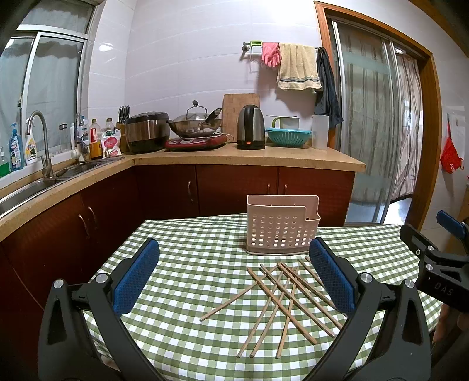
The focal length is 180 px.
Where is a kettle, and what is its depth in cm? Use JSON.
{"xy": [251, 131], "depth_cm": 84.6}
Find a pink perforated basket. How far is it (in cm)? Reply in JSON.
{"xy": [282, 224], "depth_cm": 40.8}
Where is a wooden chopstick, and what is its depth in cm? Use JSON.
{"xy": [263, 286], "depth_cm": 34.4}
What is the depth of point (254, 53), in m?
1.021
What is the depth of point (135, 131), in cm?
87.9
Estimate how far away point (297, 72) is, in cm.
95.8
